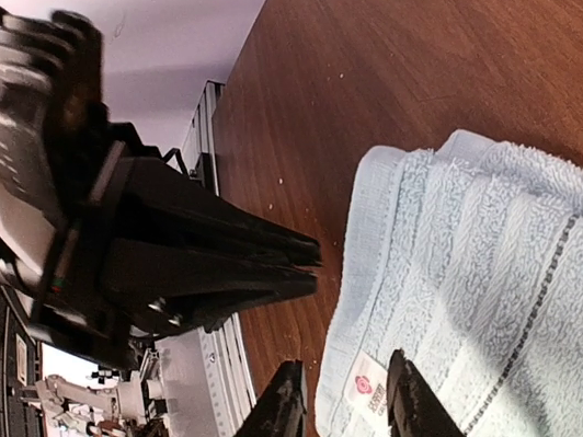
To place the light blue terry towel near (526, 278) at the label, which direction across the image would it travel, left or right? left
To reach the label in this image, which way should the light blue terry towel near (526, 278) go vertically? down
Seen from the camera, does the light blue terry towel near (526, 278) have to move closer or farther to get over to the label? farther
